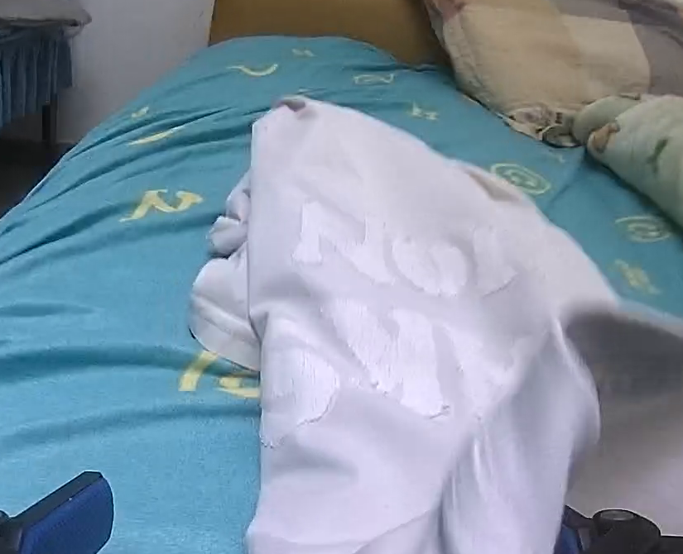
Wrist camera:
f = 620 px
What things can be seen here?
There is a white garment on a bed with a teal sheet, a plaid pillow, a rolled pale green fabric item and part of a white wall.

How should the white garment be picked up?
Pinch a fold gently and lift slowly.

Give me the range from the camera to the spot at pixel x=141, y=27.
It's about 121 cm away.

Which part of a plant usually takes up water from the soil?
The roots

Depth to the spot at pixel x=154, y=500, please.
Looks like 21 cm.

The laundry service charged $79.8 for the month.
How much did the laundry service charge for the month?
It charged $79.8.

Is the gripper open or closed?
The gripper looks open, with its two jaws wide apart.

